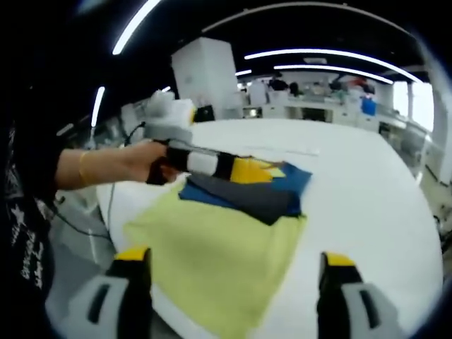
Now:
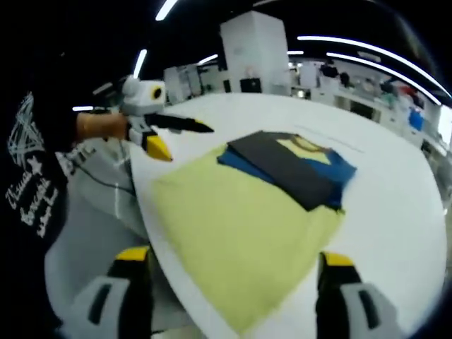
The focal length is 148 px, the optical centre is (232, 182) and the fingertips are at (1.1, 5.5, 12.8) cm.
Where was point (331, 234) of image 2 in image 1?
[296, 241]
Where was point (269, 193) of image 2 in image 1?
[230, 217]
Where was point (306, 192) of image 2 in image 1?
[265, 208]
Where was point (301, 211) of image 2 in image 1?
[263, 227]
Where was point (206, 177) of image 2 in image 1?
[171, 213]
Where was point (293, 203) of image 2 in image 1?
[254, 221]
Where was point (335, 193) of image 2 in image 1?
[293, 202]
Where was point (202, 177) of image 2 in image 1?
[167, 215]
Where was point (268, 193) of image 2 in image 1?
[230, 217]
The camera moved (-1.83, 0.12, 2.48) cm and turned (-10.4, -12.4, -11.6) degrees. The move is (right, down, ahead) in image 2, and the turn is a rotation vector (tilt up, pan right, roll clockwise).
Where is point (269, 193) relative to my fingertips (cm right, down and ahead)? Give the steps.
Same point in image 1: (230, 217)
Lens distortion: too large to triangulate
Estimated depth ≈ 27.3 cm
Right of the camera = (x - centre x) * depth / focal length = (269 - 232) * 27.3 / 148 = 6.8 cm
Down from the camera = (y - centre y) * depth / focal length = (193 - 182) * 27.3 / 148 = 2.0 cm
From the fingertips = (right, down, depth) - fingertips = (6.8, 2.0, 27.3) - (1.1, 5.5, 12.8) = (5.7, -3.5, 14.5) cm
Would the fingertips close on that exact spot? no
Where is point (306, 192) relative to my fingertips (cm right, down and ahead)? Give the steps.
Same point in image 1: (265, 208)
Lens distortion: too large to triangulate
Estimated depth ≈ 25.3 cm
Right of the camera ≈ 13.9 cm
Down from the camera ≈ 1.9 cm
From the fingertips = (right, down, depth) - fingertips = (13.9, 1.9, 25.3) - (1.1, 5.5, 12.8) = (12.8, -3.6, 12.5) cm
Would the fingertips close on that exact spot? no
